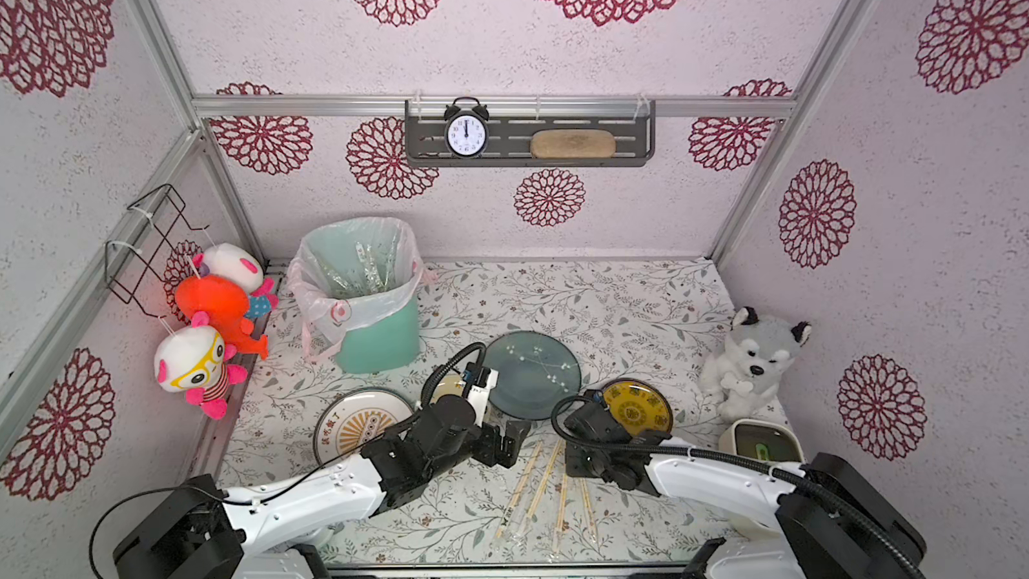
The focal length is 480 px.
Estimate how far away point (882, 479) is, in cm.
79.5
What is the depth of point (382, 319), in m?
0.83
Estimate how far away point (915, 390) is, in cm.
73.2
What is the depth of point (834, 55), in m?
0.86
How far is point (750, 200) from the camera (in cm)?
111.0
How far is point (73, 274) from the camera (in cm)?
68.5
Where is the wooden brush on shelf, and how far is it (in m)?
(545, 144), 0.923 m
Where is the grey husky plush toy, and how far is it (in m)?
(755, 356), 0.850 m
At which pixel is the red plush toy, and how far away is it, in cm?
(223, 300), 88.3 cm
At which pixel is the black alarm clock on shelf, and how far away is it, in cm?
(467, 119), 90.7 cm
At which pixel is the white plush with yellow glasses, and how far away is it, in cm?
(195, 362), 81.1 cm
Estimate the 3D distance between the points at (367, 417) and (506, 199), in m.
0.59
